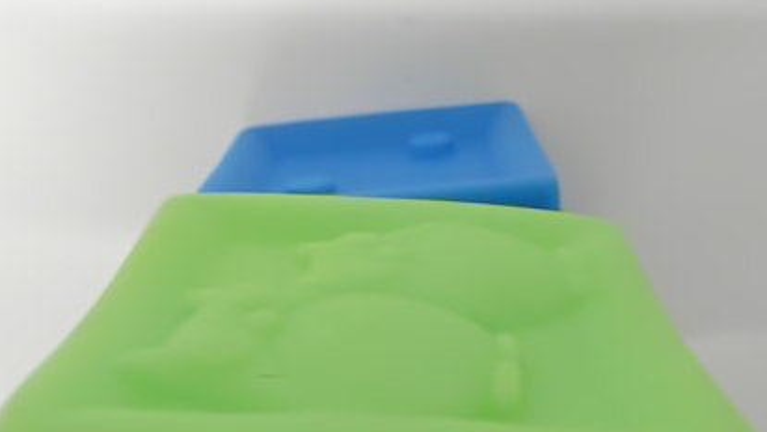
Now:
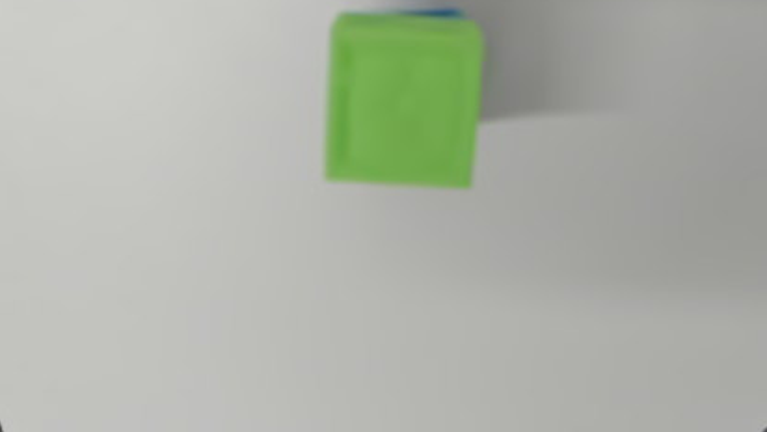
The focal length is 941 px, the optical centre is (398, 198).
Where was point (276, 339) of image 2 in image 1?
out of view
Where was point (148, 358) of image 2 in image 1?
out of view
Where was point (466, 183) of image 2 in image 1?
out of view
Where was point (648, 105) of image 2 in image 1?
out of view
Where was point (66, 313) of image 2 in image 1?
out of view
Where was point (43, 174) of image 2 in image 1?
out of view
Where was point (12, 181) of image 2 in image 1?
out of view
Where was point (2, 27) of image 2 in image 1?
out of view
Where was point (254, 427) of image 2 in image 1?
out of view
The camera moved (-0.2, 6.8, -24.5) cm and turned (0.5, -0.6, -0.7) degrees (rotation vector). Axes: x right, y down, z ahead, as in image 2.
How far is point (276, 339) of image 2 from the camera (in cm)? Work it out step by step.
In image 1: out of view, so can't triangulate
Depth by eye ≈ 47.3 cm
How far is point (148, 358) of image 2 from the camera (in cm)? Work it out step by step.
In image 1: out of view, so can't triangulate
Depth by eye ≈ 47.7 cm
